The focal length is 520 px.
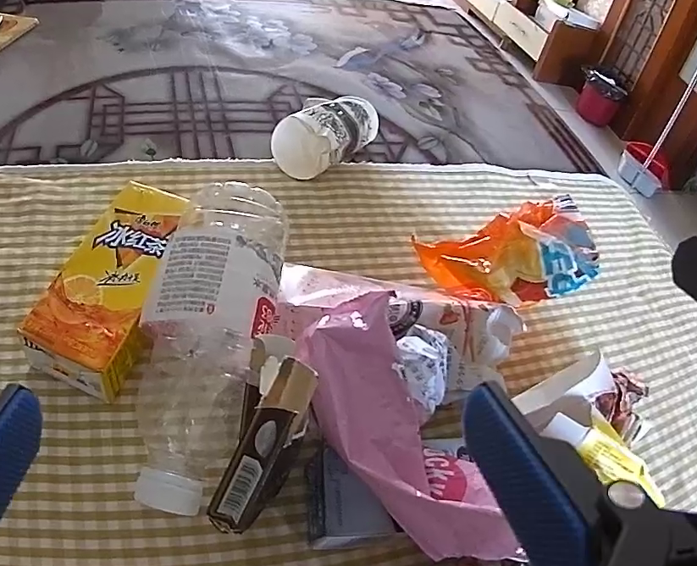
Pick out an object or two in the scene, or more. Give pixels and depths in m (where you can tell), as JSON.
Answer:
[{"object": "orange wrapper", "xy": [507, 251], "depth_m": 0.285}, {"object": "pink bag", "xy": [367, 386], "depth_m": 0.222}, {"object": "clear plastic bottle", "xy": [211, 319]}, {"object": "yellow drink carton", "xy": [96, 292], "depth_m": 0.255}, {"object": "paper cup", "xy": [326, 124], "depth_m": 0.386}]

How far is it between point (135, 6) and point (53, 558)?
608 mm

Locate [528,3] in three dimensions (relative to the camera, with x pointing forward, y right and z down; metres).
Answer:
(2.515, 1.077, -1.514)

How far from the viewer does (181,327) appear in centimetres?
23.4

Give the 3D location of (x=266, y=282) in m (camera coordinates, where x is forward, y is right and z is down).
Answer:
(0.259, -0.041, 0.000)

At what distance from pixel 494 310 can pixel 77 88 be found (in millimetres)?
408

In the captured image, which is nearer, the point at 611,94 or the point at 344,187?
the point at 344,187

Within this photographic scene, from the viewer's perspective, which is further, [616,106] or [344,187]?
[616,106]

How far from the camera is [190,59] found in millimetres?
487

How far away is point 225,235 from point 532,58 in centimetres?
287.5

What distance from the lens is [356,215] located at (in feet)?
1.300

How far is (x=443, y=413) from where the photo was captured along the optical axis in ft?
0.980

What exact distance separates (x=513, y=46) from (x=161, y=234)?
2.937 metres

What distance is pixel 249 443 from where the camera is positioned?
0.673 ft

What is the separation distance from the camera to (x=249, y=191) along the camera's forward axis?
0.905 ft

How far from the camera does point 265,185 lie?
1.281 ft

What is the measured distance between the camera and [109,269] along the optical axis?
0.873ft

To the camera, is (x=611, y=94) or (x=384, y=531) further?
(x=611, y=94)
